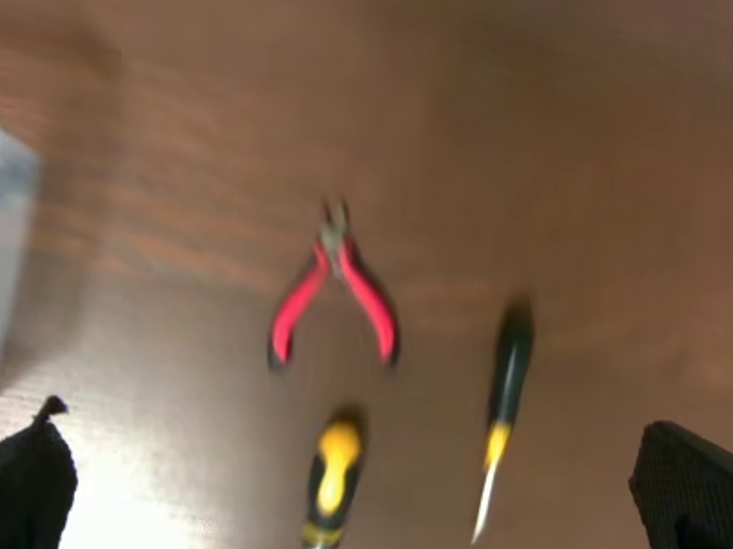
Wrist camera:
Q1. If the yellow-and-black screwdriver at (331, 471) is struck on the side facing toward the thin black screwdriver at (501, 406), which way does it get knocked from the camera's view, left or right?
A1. left

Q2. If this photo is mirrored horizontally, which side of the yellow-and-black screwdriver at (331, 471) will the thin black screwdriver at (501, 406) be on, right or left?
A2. left

